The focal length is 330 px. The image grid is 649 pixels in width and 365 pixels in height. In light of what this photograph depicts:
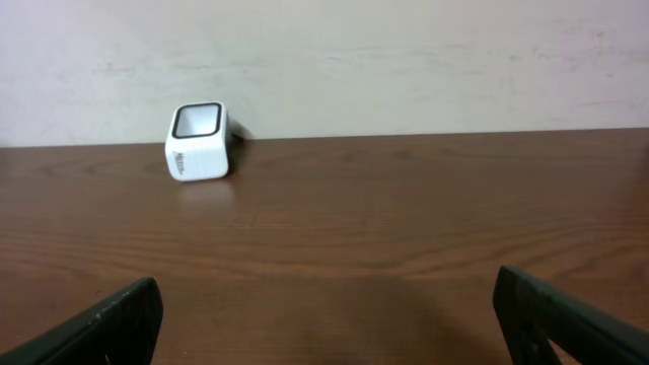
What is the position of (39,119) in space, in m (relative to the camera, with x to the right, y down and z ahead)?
(-0.558, -0.123, 0.644)

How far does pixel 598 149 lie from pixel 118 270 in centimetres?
69.6

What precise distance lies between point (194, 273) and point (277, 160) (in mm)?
252

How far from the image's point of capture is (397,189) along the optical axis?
0.453 m

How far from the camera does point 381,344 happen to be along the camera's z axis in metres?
0.259

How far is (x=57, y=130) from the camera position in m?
0.653

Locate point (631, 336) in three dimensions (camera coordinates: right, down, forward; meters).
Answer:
(0.057, 0.029, 0.061)

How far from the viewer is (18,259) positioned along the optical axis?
37.1 cm

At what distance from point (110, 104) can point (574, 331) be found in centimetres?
73.4

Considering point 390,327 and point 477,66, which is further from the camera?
point 477,66

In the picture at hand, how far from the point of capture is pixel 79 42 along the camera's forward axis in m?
0.563

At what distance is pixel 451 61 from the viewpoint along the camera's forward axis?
0.541 m

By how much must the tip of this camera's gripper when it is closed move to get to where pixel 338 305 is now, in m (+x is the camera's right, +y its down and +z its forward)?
(0.015, 0.077, 0.199)

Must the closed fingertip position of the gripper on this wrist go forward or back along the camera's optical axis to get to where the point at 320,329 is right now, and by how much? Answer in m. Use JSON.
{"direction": "forward", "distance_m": 0.179}

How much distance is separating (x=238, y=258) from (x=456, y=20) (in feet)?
1.562

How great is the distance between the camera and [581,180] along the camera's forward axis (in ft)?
1.461

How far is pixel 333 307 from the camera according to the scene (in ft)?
0.959

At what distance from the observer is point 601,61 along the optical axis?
0.531 metres

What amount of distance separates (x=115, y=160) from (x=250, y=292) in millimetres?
431

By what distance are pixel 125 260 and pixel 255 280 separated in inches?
6.10

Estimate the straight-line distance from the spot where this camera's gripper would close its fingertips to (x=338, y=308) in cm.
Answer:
21.2

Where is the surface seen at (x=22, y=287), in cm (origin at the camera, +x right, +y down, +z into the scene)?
(-30.5, 10.8, 33.3)

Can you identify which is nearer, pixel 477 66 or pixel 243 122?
pixel 477 66

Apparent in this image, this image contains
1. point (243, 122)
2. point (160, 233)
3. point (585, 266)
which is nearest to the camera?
point (585, 266)

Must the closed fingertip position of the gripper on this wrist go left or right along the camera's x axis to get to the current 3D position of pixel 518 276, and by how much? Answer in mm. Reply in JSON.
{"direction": "right", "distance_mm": 53}

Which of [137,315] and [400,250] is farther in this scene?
[400,250]

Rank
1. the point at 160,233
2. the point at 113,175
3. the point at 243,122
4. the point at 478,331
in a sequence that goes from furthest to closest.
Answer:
the point at 243,122, the point at 113,175, the point at 160,233, the point at 478,331
